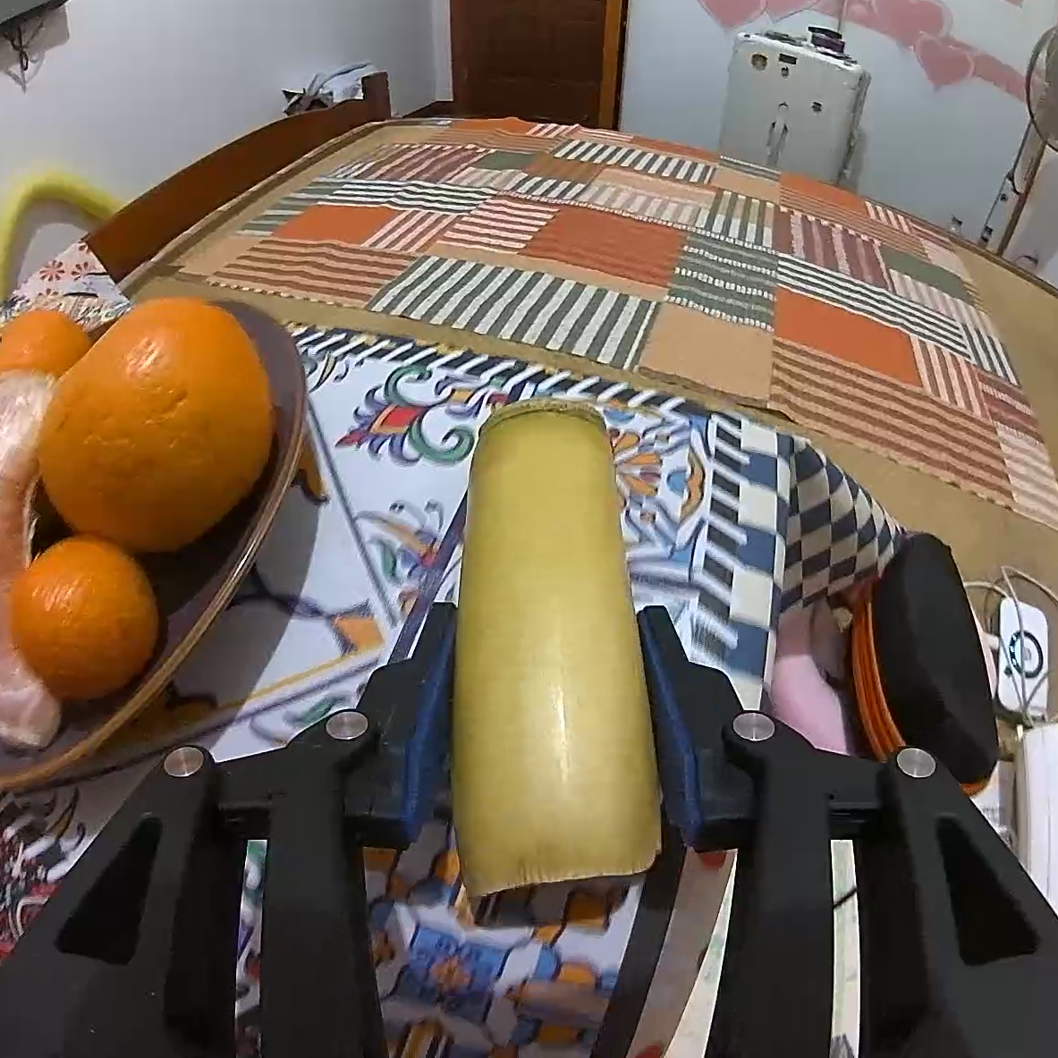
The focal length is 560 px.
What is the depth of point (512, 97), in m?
2.172
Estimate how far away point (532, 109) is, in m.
2.189
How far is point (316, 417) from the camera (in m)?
0.175
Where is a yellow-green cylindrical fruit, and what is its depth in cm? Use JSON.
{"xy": [552, 749], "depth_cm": 8.3}
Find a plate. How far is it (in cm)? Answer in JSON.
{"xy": [194, 579], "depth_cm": 11.1}
